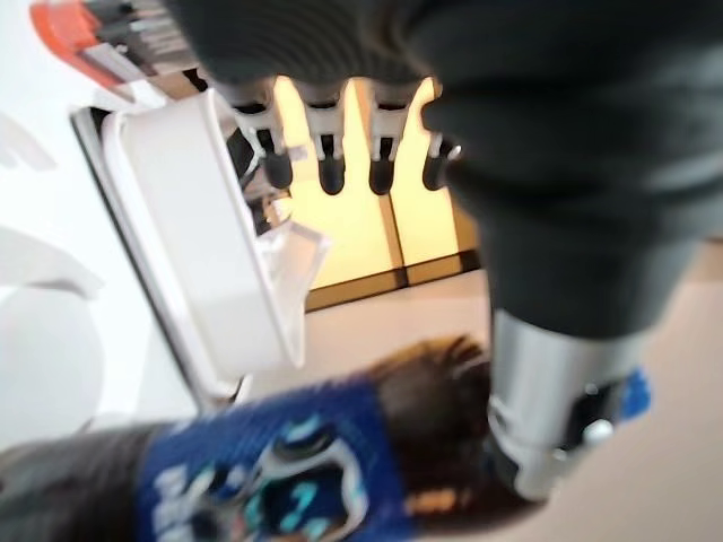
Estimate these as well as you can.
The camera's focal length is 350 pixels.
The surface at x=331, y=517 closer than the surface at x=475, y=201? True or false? False.
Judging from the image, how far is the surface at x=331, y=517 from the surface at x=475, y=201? 8.8 cm.
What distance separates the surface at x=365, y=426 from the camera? 10.0 cm.
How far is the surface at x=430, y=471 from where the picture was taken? 9.7 cm.
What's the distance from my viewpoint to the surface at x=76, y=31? 23.6 cm.
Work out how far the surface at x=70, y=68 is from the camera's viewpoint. 25.4 cm.
